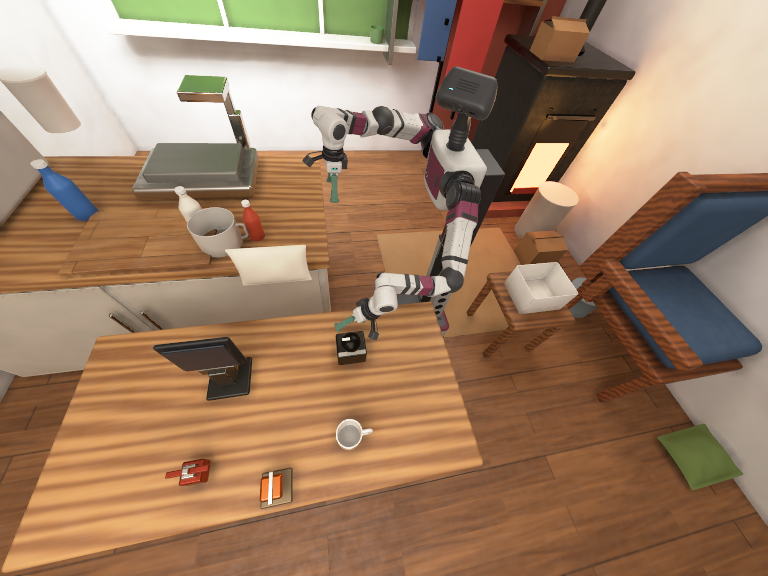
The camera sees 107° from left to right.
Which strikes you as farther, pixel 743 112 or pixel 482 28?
pixel 482 28

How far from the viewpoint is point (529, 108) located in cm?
227.4

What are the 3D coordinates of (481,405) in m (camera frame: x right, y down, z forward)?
(0.667, 0.803, 1.935)

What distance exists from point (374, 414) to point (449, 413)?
0.28 m

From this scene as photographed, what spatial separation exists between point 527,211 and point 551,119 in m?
0.78

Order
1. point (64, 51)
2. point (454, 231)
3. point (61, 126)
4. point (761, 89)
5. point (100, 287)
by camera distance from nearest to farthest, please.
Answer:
point (454, 231) → point (100, 287) → point (61, 126) → point (761, 89) → point (64, 51)

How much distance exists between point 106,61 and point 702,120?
465.2 cm

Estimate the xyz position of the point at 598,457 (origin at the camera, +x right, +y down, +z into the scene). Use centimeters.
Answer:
(138.1, 109.1, 182.2)

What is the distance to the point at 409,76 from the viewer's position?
3.02 m

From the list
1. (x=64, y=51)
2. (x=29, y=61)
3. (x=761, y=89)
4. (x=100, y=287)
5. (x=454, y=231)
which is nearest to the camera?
(x=454, y=231)

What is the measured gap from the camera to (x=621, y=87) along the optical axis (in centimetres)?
225.7

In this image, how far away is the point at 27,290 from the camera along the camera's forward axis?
1.11 metres

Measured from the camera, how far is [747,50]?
1605mm

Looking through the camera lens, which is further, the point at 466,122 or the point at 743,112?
the point at 743,112

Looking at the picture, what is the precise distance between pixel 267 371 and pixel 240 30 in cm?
295.2

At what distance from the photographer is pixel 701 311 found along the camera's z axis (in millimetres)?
1745

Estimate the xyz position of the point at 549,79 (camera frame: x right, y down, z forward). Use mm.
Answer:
(1235, -1555, 2111)

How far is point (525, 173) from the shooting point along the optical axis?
9.114ft

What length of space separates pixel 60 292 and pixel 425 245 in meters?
2.39

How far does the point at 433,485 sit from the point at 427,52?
3.32m

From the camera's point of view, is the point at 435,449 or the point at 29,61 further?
the point at 29,61

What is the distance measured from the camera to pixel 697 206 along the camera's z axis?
1.45 metres

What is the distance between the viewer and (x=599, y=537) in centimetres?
158.6
